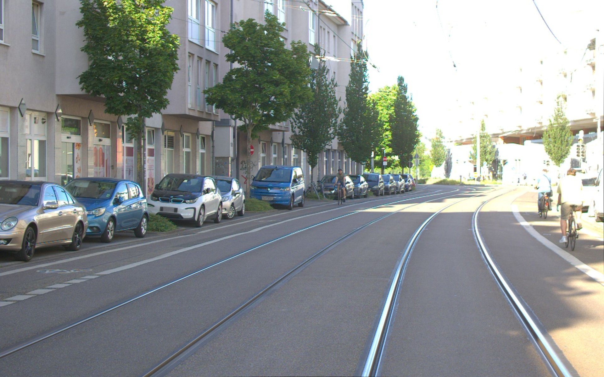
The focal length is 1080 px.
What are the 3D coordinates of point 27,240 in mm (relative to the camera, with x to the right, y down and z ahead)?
(-4830, 982, 19097)

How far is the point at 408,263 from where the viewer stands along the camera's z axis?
18.0 meters

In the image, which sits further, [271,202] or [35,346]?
[271,202]

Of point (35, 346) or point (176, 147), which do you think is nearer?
point (35, 346)

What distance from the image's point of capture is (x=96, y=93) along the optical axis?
104 ft

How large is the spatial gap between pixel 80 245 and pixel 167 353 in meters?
13.4

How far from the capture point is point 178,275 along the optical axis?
52.5ft

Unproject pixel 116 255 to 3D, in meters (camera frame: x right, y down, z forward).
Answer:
(-3.49, 1.34, 20.51)

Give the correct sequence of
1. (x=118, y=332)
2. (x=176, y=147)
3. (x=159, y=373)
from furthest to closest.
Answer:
(x=176, y=147) → (x=118, y=332) → (x=159, y=373)

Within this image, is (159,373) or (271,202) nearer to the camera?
(159,373)

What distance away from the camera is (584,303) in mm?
12708

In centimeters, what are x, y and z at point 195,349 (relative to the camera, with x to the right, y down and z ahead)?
(-91, 143, 935)

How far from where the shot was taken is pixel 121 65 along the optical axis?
30.1 m

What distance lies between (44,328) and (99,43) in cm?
2130

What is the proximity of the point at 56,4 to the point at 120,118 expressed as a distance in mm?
6439

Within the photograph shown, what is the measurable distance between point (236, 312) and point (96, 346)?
2.44 meters

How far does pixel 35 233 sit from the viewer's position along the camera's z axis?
63.4 ft

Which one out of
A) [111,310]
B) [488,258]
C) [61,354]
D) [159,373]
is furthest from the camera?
[488,258]

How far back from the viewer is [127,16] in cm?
3020

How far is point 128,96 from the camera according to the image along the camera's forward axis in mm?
30441

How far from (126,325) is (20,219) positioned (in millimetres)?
8994

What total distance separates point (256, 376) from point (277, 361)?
2.42ft

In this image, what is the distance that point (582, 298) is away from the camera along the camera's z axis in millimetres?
13304
